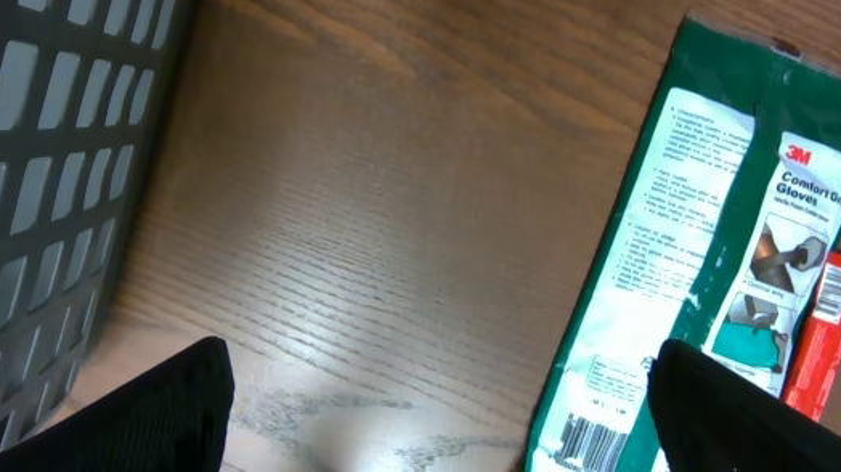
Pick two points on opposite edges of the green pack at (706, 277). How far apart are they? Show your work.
Real size ≈ 12.3 cm
Endpoints: (602, 238), (801, 314)
Size in pixels = √((801 − 602)² + (314 − 238)²) = 213 px
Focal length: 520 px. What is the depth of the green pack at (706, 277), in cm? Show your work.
Distance = focal length × real size / size in pixels = 520 × 12.3 / 213 = 30.0 cm
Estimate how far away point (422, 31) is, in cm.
29.0
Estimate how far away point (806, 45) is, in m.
0.30
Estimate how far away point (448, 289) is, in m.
0.30
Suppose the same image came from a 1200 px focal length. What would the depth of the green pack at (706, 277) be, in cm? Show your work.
Distance = focal length × real size / size in pixels = 1200 × 12.3 / 213 = 69.3 cm
